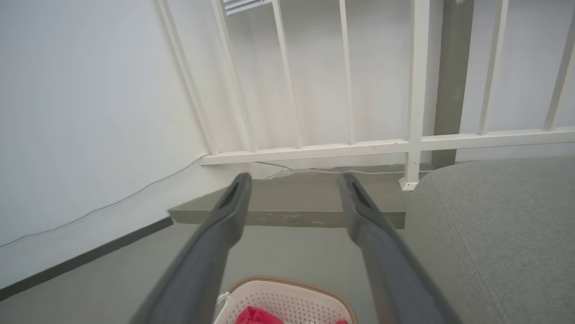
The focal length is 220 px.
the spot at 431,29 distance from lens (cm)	79.0
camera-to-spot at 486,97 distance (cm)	63.3
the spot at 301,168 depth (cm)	112.0
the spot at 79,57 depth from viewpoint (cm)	68.8
